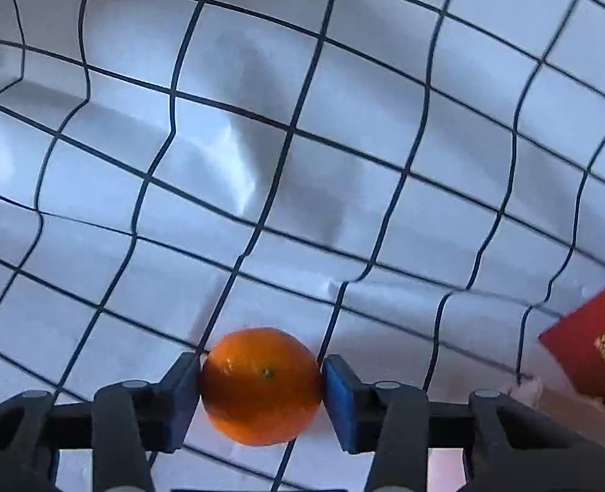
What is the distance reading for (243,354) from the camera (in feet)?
0.400

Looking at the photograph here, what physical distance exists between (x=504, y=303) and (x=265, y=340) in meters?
0.123

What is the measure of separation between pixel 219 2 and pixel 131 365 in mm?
139

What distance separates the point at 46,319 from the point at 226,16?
137 millimetres

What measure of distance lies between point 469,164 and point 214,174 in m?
0.098

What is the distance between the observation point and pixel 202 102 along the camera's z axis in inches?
5.95

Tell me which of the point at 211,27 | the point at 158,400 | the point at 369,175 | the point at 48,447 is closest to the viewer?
the point at 48,447

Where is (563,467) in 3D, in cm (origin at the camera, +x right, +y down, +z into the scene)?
(4.3, 3.5, 5.8)

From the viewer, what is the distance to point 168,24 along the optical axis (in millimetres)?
143

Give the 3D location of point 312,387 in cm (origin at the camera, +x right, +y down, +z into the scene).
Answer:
(0.3, 3.9, 12.4)

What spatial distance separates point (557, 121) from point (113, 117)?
0.187 metres

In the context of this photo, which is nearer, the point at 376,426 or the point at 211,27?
the point at 376,426

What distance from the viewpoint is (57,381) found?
0.502ft

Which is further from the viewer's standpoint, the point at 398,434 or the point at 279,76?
the point at 279,76

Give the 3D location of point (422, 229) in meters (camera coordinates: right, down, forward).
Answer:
(0.047, -0.007, 0.176)

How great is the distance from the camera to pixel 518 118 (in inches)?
7.08

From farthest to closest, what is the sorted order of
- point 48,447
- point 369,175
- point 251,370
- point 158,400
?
point 369,175 → point 251,370 → point 158,400 → point 48,447

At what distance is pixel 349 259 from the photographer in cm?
17.7

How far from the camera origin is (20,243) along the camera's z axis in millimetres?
177

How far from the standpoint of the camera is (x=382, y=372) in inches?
7.03

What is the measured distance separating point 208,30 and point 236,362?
0.111 m

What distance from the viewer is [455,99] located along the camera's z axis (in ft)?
0.562

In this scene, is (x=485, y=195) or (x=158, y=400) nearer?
(x=158, y=400)
